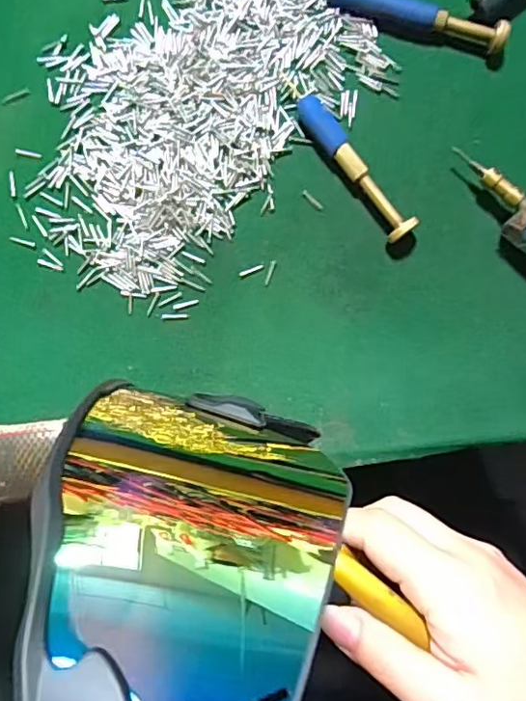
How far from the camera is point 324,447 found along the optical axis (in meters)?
0.266

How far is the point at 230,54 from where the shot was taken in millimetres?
272

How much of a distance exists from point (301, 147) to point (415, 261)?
77 millimetres

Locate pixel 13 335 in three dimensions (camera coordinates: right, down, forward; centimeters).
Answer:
(-11.6, -0.7, 26.7)

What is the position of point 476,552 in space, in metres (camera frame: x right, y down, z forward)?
(0.082, 0.078, 0.221)

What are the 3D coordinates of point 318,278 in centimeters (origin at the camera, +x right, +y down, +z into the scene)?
(2.7, -3.4, 27.3)

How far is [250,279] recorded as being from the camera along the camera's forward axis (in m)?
0.271

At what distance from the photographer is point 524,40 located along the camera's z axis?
28.2 centimetres

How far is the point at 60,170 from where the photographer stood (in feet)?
0.876

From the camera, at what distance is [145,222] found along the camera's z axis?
267 mm

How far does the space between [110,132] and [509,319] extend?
209mm

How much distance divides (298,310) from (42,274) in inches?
4.74

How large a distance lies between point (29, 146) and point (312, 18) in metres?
0.148

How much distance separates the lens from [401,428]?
270 millimetres

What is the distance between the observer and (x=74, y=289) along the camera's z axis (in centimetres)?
26.8

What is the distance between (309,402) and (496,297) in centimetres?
10.4

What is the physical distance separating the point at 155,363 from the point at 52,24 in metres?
0.168

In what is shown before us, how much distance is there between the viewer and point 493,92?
0.281 meters
